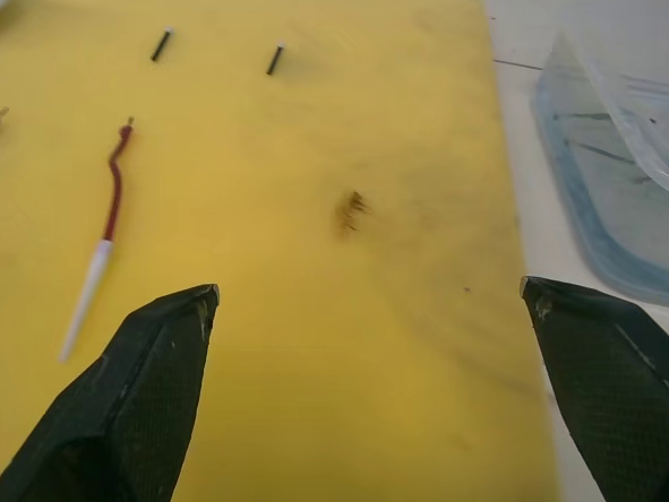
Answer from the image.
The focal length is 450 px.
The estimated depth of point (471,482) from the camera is 0.12 m.
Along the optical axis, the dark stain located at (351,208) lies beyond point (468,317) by 0.03 m.
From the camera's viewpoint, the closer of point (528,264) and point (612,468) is point (612,468).
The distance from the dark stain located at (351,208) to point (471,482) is 0.11 m.
